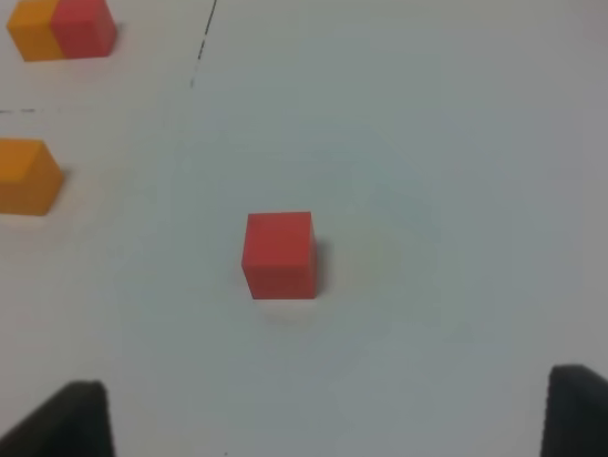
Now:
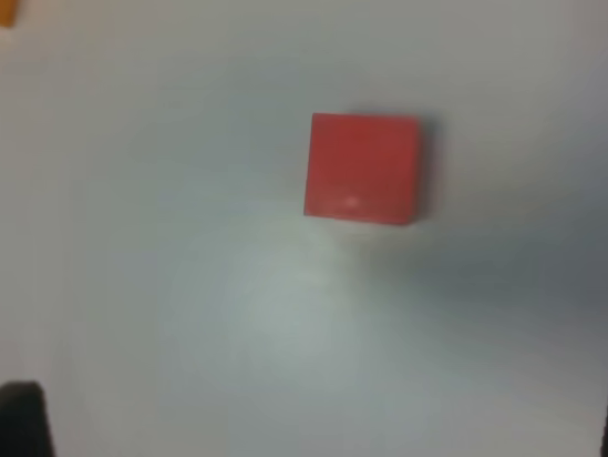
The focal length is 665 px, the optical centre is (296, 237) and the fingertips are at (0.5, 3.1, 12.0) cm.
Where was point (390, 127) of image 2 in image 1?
[294, 219]
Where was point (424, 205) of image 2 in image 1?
[321, 286]
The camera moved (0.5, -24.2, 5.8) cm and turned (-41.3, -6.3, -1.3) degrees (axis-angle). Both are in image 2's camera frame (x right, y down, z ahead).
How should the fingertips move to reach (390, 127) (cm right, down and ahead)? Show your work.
Same point in image 1: (294, 219)
Lens distortion: small
Without the rotation = (294, 219) rotated by (41.3, 6.3, 1.3) degrees = (392, -382)
Parallax in y = -382 - 127 = -509 px
Pixels from centre = -382 - 237 = -619 px
Depth = (focal length · move down - pixels from centre · move ahead) / parallax = (665 · (-24.2) - (-619) · 5.8) / (-509) = (-16093 - (-3590.2)) / (-509) = -12502.8 / (-509) = 24.6 cm
Right of the camera = (x - centre x) · depth / focal length = (390 - 296) · 24.6 / 665 = 3.5 cm
Down from the camera = (y - centre y) · depth / focal length = (127 - 237) · 24.6 / 665 = -4.1 cm
Offset = (right, down, depth) - fingertips = (3.5, -4.1, 24.6) - (0.5, 3.1, 12.0) = (3.0, -7.2, 12.6) cm
Between the fingers? no
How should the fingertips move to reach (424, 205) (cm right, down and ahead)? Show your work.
Same point in image 1: (321, 286)
Lens distortion: small
Without the rotation = (321, 286) rotated by (41.3, 6.3, 1.3) degrees = (420, -267)
Parallax in y = -267 - 205 = -472 px
Pixels from centre = -267 - 237 = -504 px
Depth = (focal length · move down - pixels from centre · move ahead) / parallax = (665 · (-24.2) - (-504) · 5.8) / (-472) = (-16093 - (-2923.2)) / (-472) = -13169.8 / (-472) = 27.9 cm
Right of the camera = (x - centre x) · depth / focal length = (424 - 296) · 27.9 / 665 = 5.4 cm
Down from the camera = (y - centre y) · depth / focal length = (205 - 237) · 27.9 / 665 = -1.3 cm
Offset = (right, down, depth) - fingertips = (5.4, -1.3, 27.9) - (0.5, 3.1, 12.0) = (4.9, -4.4, 15.9) cm
Between the fingers? no
